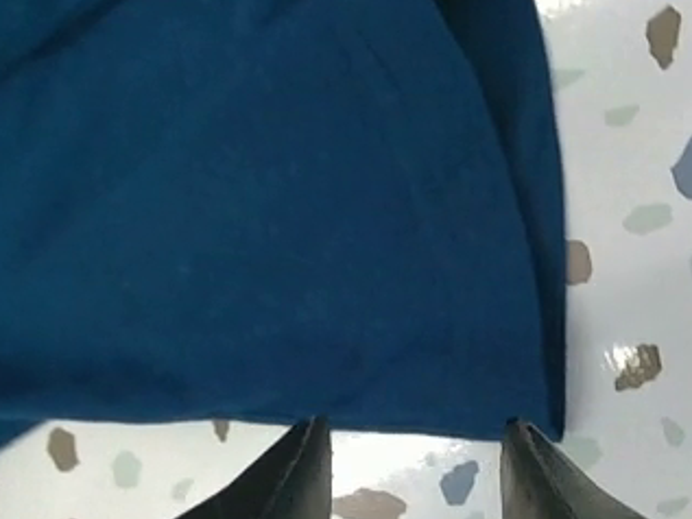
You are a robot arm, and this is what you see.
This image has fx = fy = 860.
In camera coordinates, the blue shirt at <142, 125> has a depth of 25.0 cm.
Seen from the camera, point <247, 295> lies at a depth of 24.6 cm.
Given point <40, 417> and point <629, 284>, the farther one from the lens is point <40, 417>.
